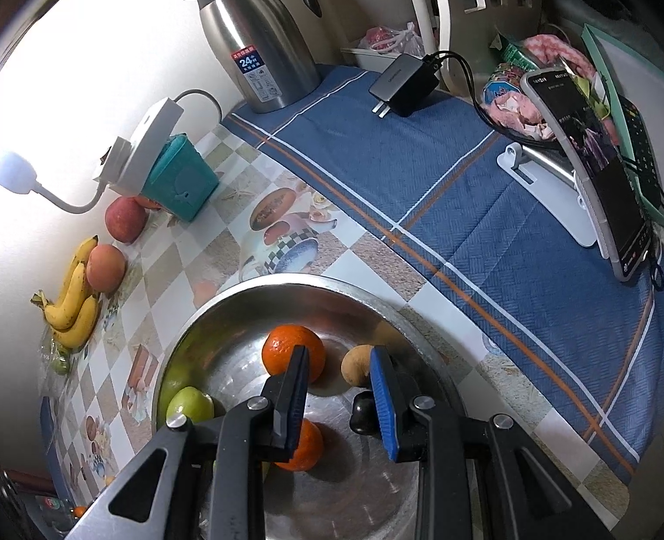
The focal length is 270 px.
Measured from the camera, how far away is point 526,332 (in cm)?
13.4

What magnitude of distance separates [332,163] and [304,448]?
0.241 meters

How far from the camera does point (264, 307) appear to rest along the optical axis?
18.5cm

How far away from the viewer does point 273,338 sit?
15.4 cm

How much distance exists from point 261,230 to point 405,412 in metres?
0.208

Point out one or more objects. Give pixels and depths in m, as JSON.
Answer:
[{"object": "teal box", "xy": [184, 181], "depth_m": 0.262}, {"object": "blue cloth", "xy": [469, 193], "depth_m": 0.189}, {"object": "stand", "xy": [551, 195], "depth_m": 0.161}, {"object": "steel bowl", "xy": [295, 285], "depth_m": 0.167}, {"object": "black charger", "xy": [404, 84], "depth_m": 0.218}, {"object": "small brown fruit", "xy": [355, 366], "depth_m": 0.144}]

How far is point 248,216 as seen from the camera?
0.257 m

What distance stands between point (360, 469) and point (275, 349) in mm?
95

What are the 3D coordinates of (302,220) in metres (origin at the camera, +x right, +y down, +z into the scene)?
(-0.025, -0.043, 0.229)

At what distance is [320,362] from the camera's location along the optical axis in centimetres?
15.3

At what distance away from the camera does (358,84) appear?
1.030ft

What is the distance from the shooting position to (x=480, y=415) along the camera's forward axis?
125mm

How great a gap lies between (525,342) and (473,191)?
123 millimetres

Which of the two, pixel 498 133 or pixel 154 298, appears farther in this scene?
pixel 154 298

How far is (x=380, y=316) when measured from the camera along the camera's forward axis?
142 millimetres

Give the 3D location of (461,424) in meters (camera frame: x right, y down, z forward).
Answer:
(0.041, 0.048, 0.067)

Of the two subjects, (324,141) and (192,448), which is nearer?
(192,448)

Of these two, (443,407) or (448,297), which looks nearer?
(443,407)
